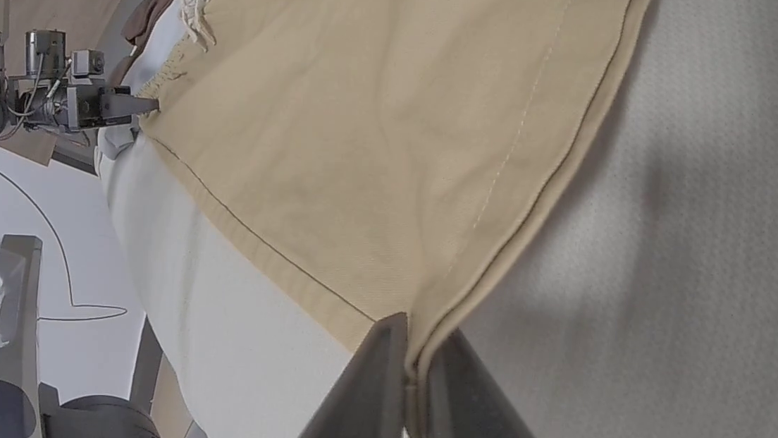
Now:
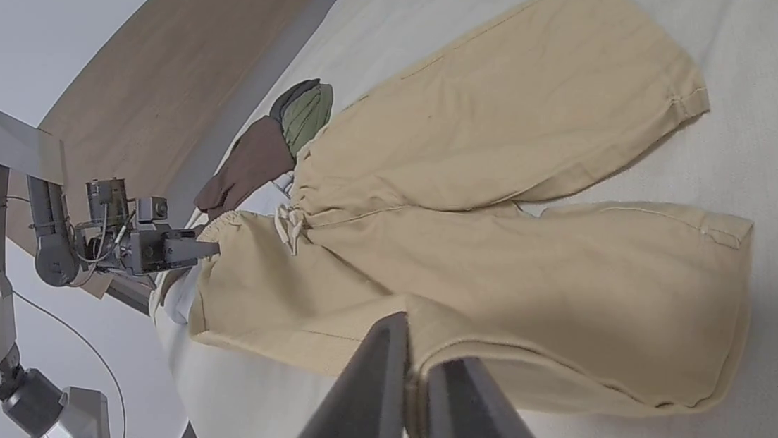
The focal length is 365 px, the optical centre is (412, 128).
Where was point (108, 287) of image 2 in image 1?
[52, 152]
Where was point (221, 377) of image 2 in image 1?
[140, 183]
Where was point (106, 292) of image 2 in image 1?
[51, 158]
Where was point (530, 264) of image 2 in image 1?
out of view
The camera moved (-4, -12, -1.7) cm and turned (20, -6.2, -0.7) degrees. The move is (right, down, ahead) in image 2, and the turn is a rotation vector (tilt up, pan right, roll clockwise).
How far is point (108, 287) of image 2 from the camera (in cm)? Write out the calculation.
In image 1: (52, 152)
Lens distortion: too large to triangulate
Depth by eye ≈ 74.9 cm
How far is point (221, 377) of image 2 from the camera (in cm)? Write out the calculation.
In image 1: (140, 183)
Lens distortion: too large to triangulate
Depth by eye ≈ 35.6 cm
